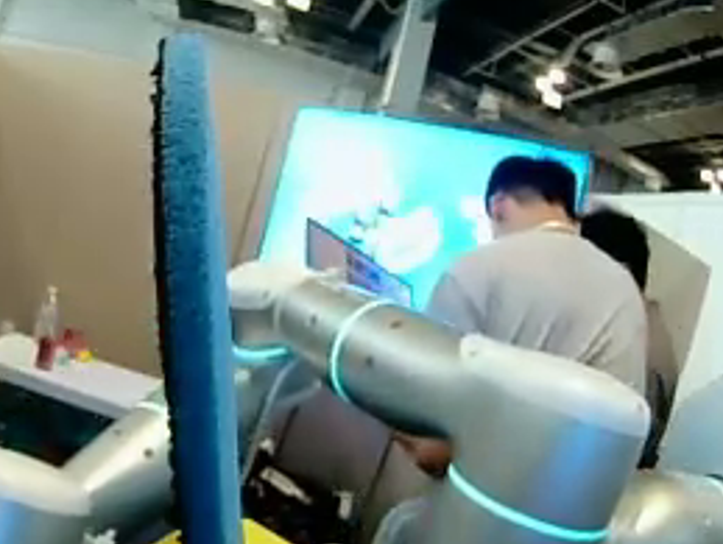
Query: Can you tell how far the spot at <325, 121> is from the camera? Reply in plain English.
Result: Along the camera's viewing axis, the spot at <325, 121> is 2.04 m out.
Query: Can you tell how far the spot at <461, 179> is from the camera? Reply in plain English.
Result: Along the camera's viewing axis, the spot at <461, 179> is 1.78 m out.
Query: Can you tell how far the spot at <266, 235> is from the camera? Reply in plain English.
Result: Along the camera's viewing axis, the spot at <266, 235> is 2.13 m out.
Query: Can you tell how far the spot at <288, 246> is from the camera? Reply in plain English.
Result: Along the camera's viewing axis, the spot at <288, 246> is 2.08 m out.
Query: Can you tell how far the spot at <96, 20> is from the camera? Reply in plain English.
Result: Along the camera's viewing axis, the spot at <96, 20> is 6.54 m out.
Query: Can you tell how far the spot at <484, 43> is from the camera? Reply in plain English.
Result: Along the camera's viewing axis, the spot at <484, 43> is 6.50 m out.
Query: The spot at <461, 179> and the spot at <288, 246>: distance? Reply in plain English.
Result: The distance of the spot at <461, 179> from the spot at <288, 246> is about 0.67 m.
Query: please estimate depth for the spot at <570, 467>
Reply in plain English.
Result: The spot at <570, 467> sits 0.33 m from the camera.
